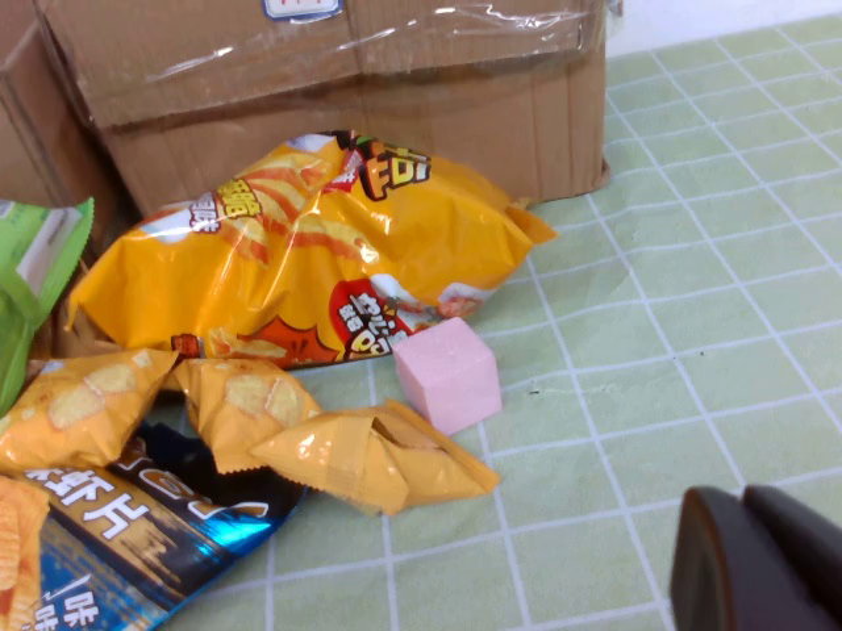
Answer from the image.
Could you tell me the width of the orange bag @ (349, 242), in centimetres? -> Around 10.7 centimetres, I'd say.
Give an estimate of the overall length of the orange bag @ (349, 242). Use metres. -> Looks like 0.186 metres.
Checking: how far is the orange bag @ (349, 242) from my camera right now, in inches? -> Its depth is about 14.6 inches.
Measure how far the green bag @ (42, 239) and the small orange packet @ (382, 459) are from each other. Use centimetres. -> approx 19.8 centimetres
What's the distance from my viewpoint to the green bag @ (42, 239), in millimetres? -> About 379 millimetres.
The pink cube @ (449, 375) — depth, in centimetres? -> About 34.0 centimetres.
